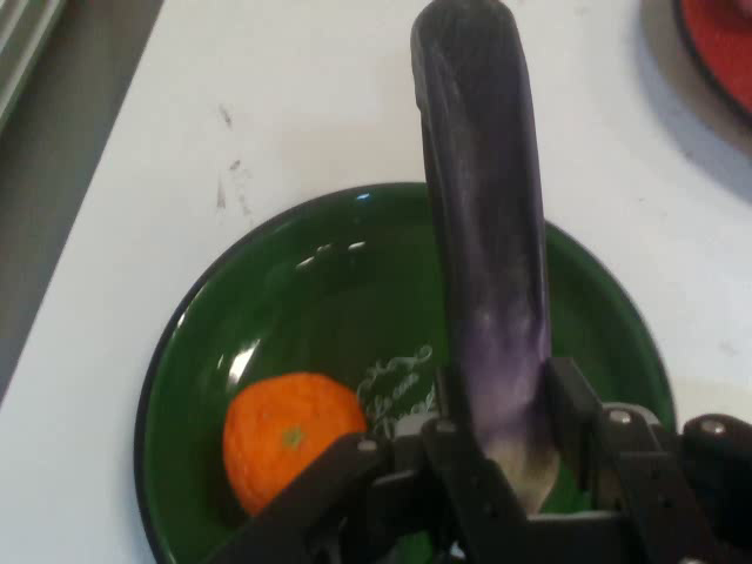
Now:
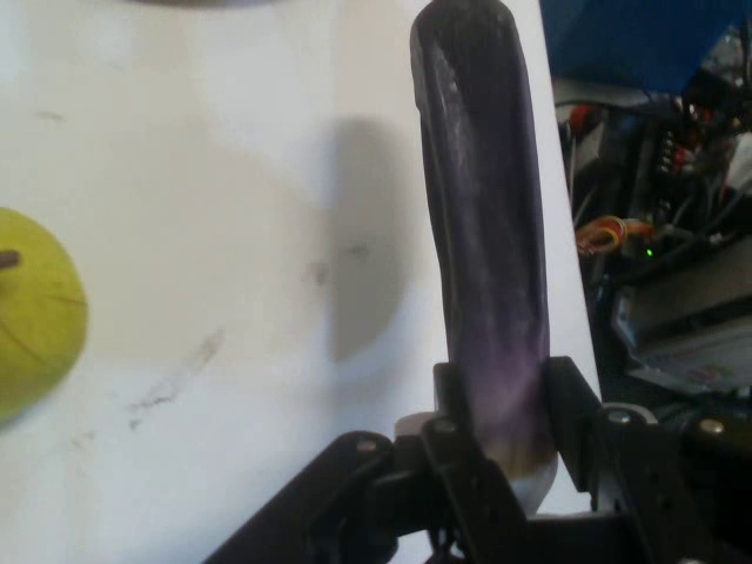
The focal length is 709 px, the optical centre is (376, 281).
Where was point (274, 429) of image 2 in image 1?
out of view
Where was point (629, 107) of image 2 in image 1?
out of view
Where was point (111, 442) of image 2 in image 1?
out of view
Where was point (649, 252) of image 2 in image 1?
out of view
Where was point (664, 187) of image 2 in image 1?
out of view
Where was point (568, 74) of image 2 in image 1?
out of view
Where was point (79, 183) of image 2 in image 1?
out of view
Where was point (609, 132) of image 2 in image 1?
out of view
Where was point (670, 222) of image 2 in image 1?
out of view
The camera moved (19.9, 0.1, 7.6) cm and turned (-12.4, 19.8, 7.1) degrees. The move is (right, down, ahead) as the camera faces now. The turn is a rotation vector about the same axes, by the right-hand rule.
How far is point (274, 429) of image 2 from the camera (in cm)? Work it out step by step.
Match in image 1: out of view, so can't triangulate
Depth ≈ 28.6 cm
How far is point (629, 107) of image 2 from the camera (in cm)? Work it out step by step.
Match in image 1: out of view, so can't triangulate
Depth ≈ 69.6 cm
